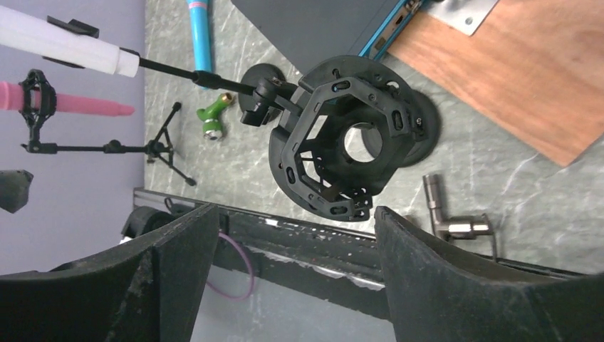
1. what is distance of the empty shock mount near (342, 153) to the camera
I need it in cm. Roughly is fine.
24 centimeters
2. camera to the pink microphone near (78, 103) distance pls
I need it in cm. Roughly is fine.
57 centimeters
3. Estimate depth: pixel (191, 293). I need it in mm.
114 millimeters
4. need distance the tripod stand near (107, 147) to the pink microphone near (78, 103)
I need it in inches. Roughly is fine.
4 inches
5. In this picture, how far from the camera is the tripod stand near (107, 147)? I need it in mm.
619 millimeters
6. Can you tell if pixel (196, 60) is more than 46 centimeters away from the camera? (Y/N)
Y
